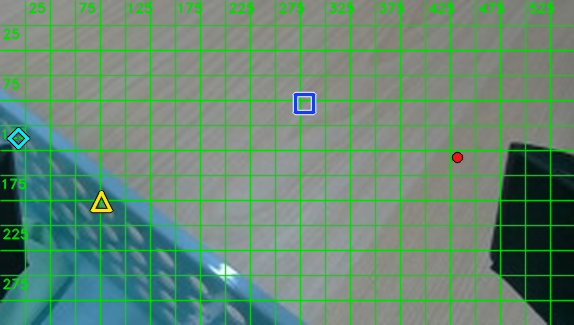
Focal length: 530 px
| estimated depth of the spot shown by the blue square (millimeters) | 327 |
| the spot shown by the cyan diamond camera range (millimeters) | 205 |
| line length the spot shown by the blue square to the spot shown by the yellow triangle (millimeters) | 167 |
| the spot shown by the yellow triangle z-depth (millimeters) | 188 |
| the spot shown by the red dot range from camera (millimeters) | 312 |
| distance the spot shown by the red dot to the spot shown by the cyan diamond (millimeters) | 231 |
